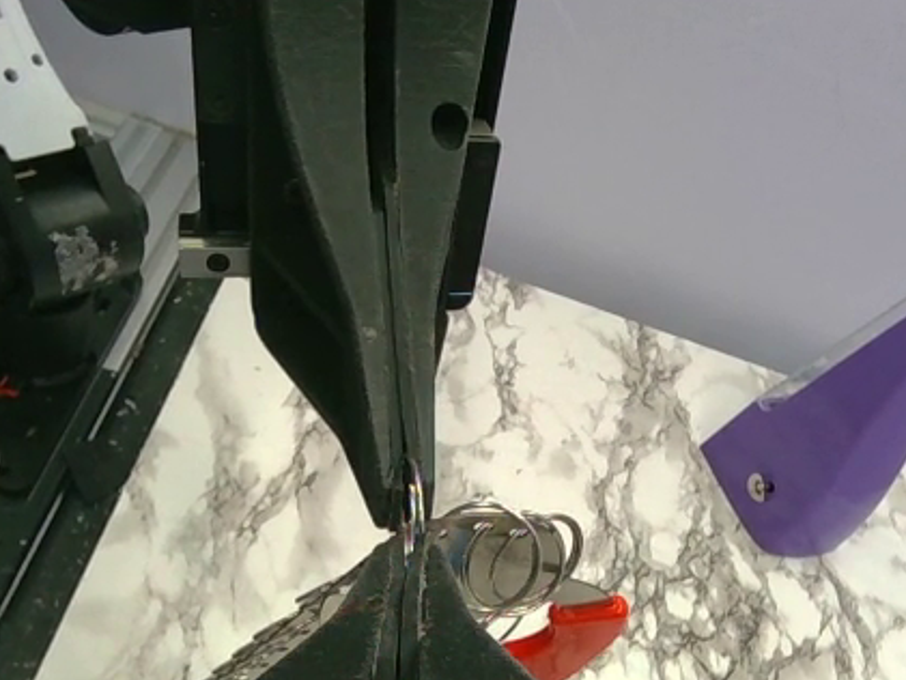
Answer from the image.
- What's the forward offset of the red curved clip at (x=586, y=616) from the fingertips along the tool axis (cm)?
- 2.3 cm
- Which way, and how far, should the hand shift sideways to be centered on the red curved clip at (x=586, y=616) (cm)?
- 4.1 cm right
